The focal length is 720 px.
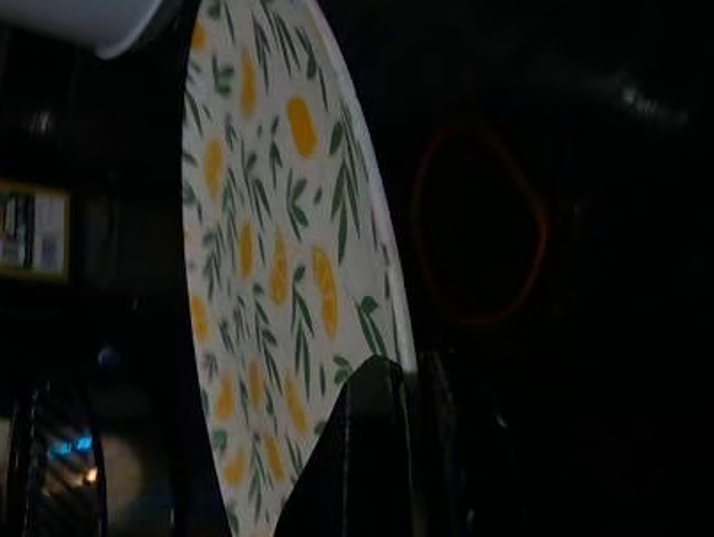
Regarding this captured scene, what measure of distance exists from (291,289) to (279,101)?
0.158ft

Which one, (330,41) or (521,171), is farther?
(521,171)

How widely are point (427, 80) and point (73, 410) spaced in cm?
23.0

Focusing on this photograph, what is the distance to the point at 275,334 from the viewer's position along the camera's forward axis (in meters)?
0.201

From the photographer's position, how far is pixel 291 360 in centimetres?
19.3

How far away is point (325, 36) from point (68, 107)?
1.480ft

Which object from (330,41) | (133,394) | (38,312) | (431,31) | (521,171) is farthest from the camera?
(38,312)

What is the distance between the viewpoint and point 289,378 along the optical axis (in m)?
0.193

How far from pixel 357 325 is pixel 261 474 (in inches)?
3.13

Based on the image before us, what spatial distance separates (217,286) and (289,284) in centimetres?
5.6

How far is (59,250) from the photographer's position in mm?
460

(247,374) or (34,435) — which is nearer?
(247,374)

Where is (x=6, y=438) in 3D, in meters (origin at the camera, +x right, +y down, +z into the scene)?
(-0.174, 0.084, 0.350)

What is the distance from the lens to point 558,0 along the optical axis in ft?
0.543

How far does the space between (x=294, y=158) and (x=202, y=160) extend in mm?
68

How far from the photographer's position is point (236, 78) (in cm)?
19.7

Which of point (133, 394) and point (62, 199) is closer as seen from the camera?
point (133, 394)

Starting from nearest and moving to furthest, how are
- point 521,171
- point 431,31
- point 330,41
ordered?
point 330,41
point 521,171
point 431,31

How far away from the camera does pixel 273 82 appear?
0.177 m

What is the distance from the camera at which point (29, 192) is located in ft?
1.510

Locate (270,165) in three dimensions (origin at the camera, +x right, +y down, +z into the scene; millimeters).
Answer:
(-23, -27, 192)

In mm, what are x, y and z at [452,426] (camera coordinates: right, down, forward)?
(11, 18, 81)

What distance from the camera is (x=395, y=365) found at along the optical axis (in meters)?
0.099
